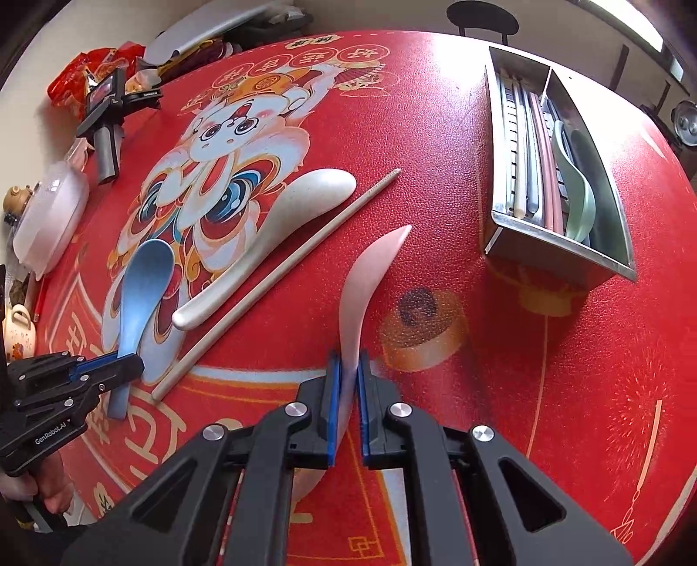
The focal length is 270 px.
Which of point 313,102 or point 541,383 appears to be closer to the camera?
point 541,383

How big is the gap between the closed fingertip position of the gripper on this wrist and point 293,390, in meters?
0.033

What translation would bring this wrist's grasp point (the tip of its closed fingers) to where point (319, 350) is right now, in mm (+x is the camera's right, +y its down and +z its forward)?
(-15, -5, 8)

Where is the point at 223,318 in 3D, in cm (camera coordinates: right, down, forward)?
(-7.4, 1.8, 14.9)

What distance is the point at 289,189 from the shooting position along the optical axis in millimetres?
158

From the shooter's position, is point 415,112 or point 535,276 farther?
point 415,112

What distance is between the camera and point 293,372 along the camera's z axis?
5.33 inches

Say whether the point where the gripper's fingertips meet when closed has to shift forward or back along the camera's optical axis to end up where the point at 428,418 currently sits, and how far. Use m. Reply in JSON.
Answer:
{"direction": "back", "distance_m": 0.054}

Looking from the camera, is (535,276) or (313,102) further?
(313,102)

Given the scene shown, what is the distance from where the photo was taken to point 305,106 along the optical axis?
0.220 m

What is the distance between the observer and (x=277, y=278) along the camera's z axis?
153 millimetres

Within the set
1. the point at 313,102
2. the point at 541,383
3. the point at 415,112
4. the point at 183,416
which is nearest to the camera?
the point at 541,383

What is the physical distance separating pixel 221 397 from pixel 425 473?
0.126 metres

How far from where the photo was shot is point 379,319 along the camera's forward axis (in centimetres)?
13.8

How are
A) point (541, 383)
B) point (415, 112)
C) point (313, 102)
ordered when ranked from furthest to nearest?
point (313, 102) > point (415, 112) > point (541, 383)

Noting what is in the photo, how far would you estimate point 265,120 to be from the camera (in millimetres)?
223

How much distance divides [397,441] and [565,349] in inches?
4.58

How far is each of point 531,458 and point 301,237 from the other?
0.188 metres

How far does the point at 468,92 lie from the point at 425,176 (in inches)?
5.76

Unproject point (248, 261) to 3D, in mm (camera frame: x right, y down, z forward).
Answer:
(-59, -17, 156)

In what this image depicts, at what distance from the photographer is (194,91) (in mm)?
323

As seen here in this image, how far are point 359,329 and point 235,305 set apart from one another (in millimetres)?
81

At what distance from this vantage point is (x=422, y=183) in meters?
0.163

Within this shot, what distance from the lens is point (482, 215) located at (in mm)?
148

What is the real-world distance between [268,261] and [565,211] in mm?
209

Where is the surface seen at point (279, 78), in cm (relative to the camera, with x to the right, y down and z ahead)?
(-8.9, -27.8, 26.3)

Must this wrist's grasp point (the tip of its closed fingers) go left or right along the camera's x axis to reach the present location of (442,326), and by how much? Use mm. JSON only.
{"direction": "right", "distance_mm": 48}
